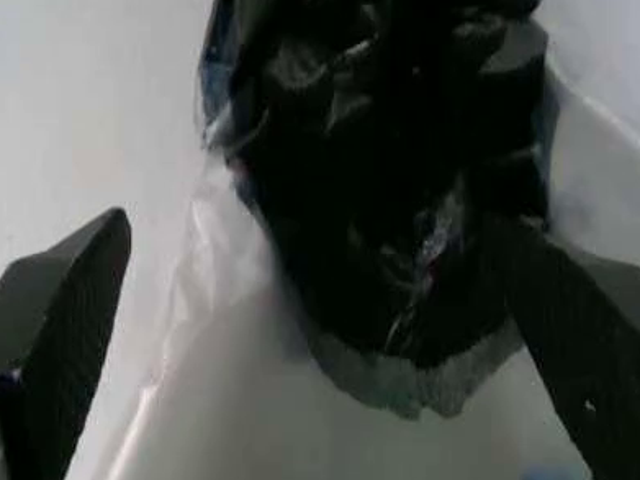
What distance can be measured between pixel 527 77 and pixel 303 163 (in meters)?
0.049

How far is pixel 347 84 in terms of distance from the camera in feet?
0.389

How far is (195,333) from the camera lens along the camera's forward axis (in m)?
0.158

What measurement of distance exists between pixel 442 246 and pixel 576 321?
0.108 ft

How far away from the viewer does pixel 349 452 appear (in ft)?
0.481

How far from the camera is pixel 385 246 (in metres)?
0.133

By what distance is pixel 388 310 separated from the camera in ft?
0.439

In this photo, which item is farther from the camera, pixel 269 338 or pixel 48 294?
pixel 269 338

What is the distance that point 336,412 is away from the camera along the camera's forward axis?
0.480 feet

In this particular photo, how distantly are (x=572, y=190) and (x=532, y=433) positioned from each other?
0.155 feet

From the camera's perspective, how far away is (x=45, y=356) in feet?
0.276

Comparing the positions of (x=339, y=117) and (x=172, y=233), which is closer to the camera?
(x=339, y=117)

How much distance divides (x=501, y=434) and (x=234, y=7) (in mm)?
102

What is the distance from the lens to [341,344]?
0.142 metres

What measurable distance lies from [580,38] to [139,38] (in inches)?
4.58

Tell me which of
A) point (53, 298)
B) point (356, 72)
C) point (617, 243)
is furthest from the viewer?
point (617, 243)

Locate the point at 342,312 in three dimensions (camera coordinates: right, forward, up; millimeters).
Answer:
(5, 137, -14)

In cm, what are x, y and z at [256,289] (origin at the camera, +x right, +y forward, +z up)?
(-1.8, 14.5, -1.0)

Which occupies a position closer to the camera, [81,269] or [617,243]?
[81,269]

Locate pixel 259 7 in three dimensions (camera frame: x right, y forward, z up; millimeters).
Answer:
(-14, 117, 39)

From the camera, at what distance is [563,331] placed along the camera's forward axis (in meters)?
0.109

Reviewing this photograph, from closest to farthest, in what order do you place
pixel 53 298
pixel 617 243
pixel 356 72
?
pixel 53 298 < pixel 356 72 < pixel 617 243

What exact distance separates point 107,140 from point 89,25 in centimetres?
2.6
